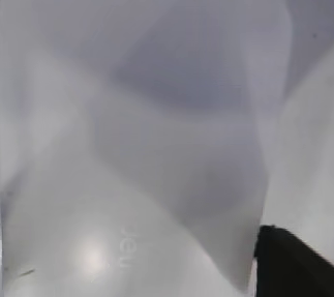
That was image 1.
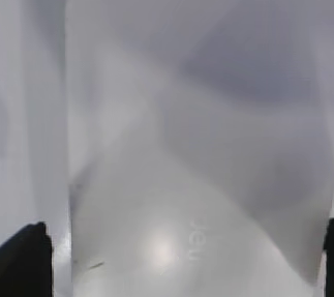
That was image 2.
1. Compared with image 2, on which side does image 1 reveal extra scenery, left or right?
right
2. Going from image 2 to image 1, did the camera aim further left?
no
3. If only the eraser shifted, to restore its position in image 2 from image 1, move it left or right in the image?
right
